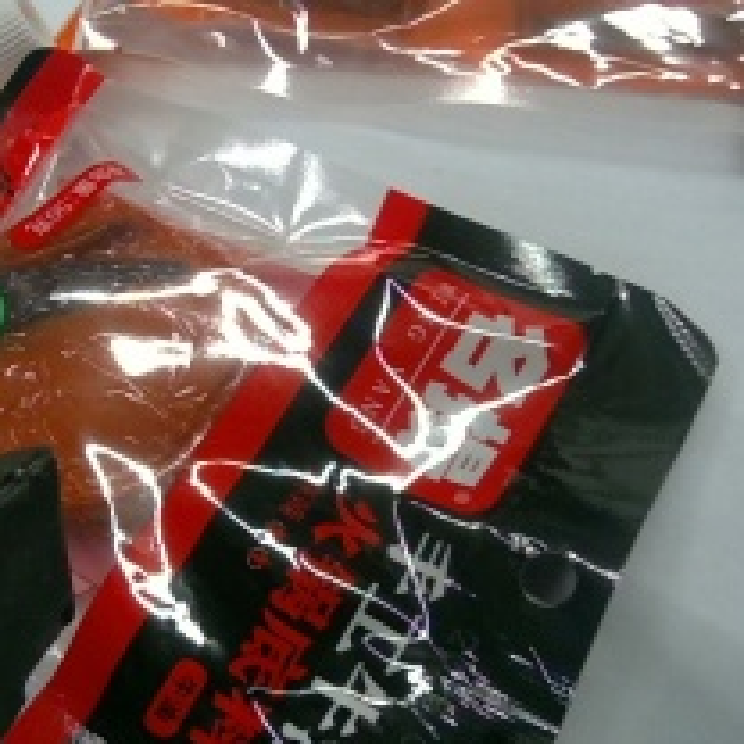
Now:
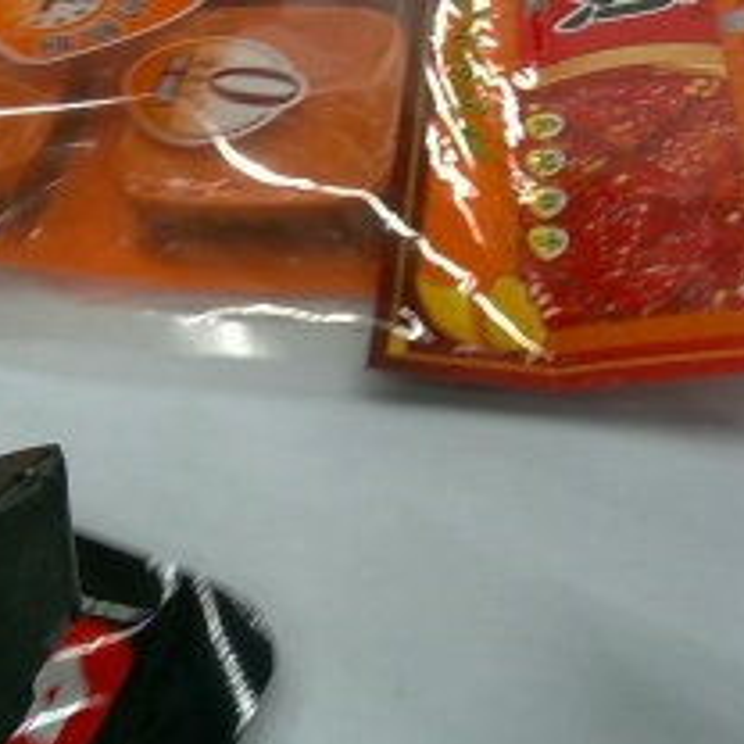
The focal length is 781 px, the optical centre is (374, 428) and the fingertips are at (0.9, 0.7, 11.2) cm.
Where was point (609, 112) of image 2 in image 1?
out of view
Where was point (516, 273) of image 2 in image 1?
out of view
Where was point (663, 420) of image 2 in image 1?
out of view
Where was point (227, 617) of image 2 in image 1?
[678, 316]
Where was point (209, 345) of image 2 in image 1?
[597, 122]
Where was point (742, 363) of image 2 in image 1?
out of view
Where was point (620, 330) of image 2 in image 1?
out of view
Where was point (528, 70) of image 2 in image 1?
out of view
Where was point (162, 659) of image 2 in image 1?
[615, 348]
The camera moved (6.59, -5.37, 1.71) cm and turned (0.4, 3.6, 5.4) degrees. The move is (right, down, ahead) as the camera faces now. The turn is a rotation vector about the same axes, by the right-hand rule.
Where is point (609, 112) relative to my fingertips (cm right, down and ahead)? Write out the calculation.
Match in image 1: out of view, so can't triangulate
Depth ~ 17.1 cm
Right of the camera = (x - centre x) * depth / focal length = (609 - 374) * 17.1 / 781 = 5.1 cm
Down from the camera = (y - centre y) * depth / focal length = (112 - 428) * 17.1 / 781 = -6.9 cm
From the fingertips = (right, down, depth) - fingertips = (5.1, -6.9, 17.1) - (0.9, 0.7, 11.2) = (4.2, -7.6, 5.9) cm
Between the fingers? no
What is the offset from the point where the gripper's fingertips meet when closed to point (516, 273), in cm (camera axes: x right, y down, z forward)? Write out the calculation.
Match in image 1: out of view, so can't triangulate
Depth ~ 15.2 cm
Right of the camera = (x - centre x) * depth / focal length = (516 - 374) * 15.2 / 781 = 2.8 cm
Down from the camera = (y - centre y) * depth / focal length = (273 - 428) * 15.2 / 781 = -3.0 cm
From the fingertips = (right, down, depth) - fingertips = (2.8, -3.0, 15.2) - (0.9, 0.7, 11.2) = (1.9, -3.7, 4.0) cm
Between the fingers? no
